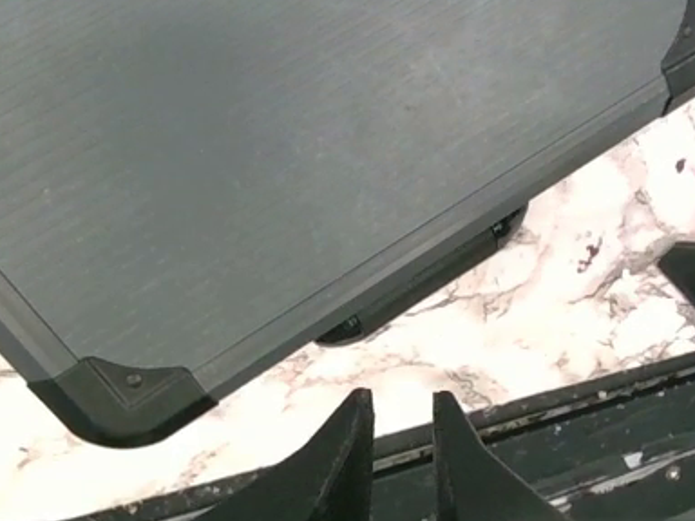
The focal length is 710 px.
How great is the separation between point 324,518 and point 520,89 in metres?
0.224

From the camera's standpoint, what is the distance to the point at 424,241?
278mm

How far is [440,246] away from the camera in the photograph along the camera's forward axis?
0.287 metres

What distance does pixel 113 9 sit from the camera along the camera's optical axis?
22.7 cm

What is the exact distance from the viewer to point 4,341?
24.6 cm

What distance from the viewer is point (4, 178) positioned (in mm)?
231

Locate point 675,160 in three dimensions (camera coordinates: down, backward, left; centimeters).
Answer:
(-6.4, -43.2, -20.7)

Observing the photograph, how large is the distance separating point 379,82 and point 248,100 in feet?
0.151

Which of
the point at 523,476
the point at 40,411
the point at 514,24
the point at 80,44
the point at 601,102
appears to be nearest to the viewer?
the point at 80,44

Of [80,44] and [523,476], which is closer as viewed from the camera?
[80,44]

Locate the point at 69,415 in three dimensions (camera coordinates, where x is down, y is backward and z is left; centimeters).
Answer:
(5.5, -26.0, 9.7)

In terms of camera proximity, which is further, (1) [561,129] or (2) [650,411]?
(2) [650,411]

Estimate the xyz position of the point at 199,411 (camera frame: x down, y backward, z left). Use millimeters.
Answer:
(58, -276, 56)

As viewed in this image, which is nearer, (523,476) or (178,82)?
(178,82)

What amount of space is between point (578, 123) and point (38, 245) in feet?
0.666

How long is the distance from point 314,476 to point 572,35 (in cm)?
23.0

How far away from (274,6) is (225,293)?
0.323ft

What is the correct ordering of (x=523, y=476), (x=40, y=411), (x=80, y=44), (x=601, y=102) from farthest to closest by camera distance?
(x=523, y=476), (x=40, y=411), (x=601, y=102), (x=80, y=44)

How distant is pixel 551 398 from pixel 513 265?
0.106 metres

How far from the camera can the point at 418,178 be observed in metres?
0.271

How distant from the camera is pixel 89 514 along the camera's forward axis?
15.18 inches

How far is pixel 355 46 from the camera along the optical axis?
0.250 metres

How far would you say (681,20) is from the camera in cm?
28.5
